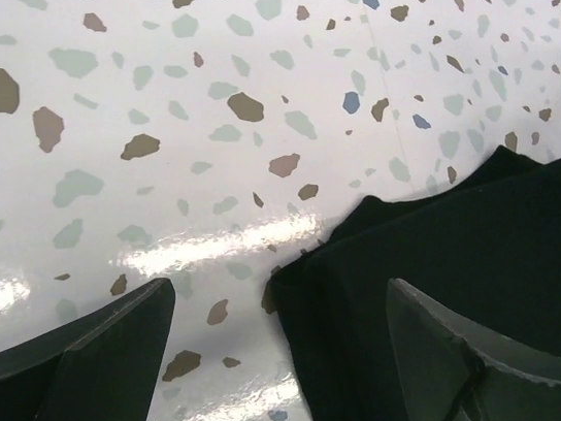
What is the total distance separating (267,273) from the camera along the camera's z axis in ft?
0.704

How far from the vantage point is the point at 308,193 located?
0.760ft

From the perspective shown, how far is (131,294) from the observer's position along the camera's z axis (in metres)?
0.124

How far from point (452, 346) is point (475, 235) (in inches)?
7.24

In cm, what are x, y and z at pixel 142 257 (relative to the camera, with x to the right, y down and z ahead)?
(-6.5, 2.2, 19.2)

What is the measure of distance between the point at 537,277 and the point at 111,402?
27.2 centimetres

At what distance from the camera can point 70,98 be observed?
0.633 feet

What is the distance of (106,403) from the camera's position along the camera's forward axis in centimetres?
9.5

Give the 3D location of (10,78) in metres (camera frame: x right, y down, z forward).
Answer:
(-0.120, -0.058, 0.185)

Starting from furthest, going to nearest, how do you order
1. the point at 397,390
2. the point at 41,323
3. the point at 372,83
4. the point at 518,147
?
the point at 518,147 > the point at 372,83 > the point at 397,390 > the point at 41,323

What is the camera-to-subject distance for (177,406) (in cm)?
18.6

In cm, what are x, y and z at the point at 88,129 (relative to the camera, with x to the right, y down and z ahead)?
(-9.0, -3.8, 19.3)

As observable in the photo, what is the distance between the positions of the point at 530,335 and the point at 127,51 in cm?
29.7

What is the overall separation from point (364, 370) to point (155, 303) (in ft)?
0.445

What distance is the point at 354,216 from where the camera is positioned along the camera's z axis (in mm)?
239

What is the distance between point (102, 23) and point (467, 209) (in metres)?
0.229

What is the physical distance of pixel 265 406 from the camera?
0.201 m

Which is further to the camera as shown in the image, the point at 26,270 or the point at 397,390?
the point at 397,390

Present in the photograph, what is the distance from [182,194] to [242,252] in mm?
43

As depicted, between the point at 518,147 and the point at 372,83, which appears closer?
the point at 372,83

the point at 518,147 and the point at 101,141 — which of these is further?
the point at 518,147

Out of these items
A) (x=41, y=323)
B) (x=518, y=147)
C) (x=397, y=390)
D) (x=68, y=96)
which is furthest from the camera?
(x=518, y=147)

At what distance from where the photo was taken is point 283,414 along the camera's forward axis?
0.204 metres
